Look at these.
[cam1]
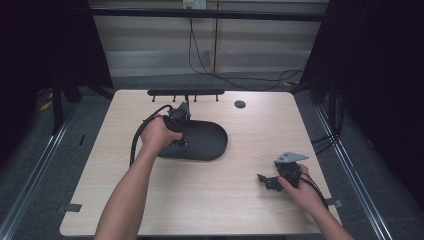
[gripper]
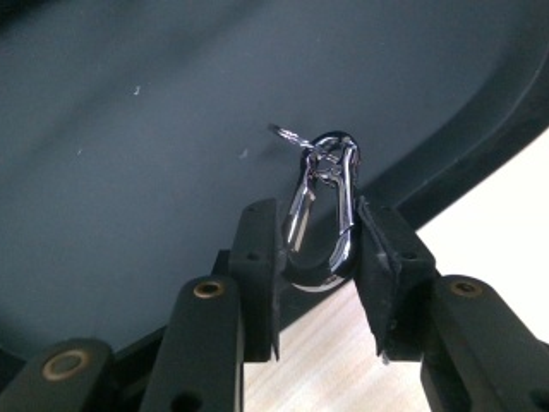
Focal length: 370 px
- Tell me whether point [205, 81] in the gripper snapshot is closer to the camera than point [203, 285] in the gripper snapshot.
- nope
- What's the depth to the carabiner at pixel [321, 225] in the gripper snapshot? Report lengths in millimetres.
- 160 mm
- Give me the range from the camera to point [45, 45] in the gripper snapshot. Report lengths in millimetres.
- 141 mm
